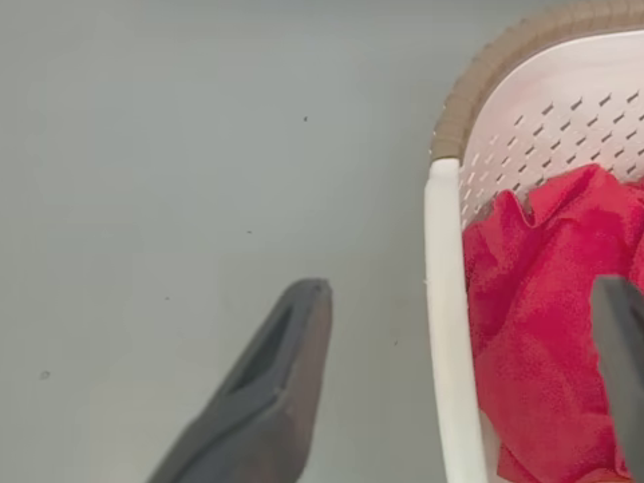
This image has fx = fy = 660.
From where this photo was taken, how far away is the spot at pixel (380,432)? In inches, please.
Approx. 12.5 inches
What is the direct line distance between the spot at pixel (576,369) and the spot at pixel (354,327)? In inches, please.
Approx. 4.4 inches
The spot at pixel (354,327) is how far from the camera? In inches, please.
Approx. 13.1 inches
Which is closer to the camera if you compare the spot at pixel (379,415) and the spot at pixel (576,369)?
The spot at pixel (576,369)
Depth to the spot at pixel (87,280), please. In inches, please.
Approx. 14.2 inches
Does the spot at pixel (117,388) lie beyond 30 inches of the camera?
No
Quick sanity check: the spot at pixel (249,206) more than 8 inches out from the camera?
Yes
